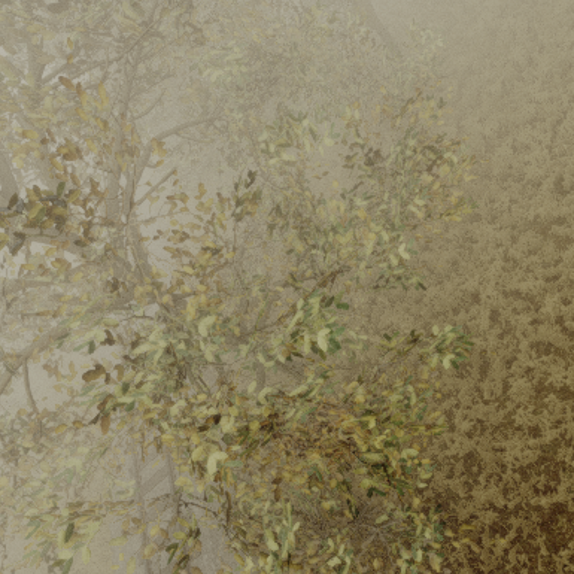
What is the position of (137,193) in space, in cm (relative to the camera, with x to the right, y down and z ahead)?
(-859, -546, 2987)

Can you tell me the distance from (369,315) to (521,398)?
17.8ft

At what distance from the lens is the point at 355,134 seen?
9.78 m

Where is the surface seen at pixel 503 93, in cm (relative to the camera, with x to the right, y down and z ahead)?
(722, -636, 1548)

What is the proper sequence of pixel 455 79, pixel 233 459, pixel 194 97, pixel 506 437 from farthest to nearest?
pixel 455 79 > pixel 194 97 > pixel 506 437 > pixel 233 459

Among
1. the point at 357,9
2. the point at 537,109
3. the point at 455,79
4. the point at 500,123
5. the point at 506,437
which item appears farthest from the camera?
the point at 455,79

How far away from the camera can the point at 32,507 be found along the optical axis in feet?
25.0

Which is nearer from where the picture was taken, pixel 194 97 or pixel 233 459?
pixel 233 459

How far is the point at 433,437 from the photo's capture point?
11216 mm

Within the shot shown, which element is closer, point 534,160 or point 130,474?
point 534,160

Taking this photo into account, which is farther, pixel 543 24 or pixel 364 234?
pixel 543 24

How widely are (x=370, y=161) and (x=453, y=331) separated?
4.08 metres

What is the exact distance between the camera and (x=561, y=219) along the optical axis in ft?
39.4

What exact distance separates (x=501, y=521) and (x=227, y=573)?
279 inches

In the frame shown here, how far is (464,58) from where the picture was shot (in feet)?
55.0

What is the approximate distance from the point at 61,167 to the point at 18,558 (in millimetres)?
21012

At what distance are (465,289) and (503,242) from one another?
1.61 meters

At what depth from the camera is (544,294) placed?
11.3 m

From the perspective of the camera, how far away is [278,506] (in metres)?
10.1

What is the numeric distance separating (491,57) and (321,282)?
13.1m

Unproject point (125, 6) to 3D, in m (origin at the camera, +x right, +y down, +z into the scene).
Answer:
(-2.62, -4.66, 8.65)

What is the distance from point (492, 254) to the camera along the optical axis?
12.6 meters

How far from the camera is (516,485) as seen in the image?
9.70m
